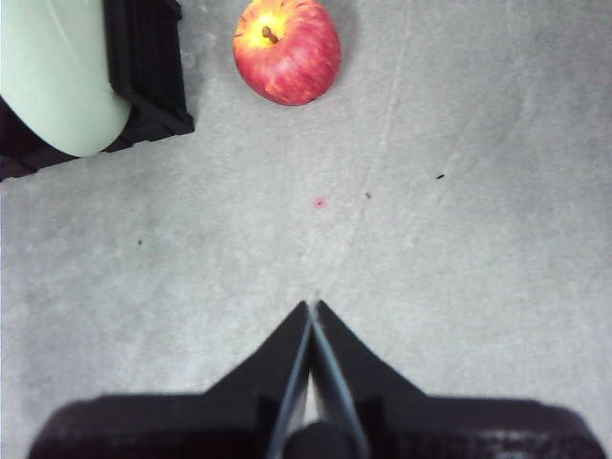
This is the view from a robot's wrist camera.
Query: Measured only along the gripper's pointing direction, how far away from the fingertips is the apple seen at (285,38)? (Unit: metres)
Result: 0.19 metres
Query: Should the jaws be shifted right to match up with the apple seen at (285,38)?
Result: no
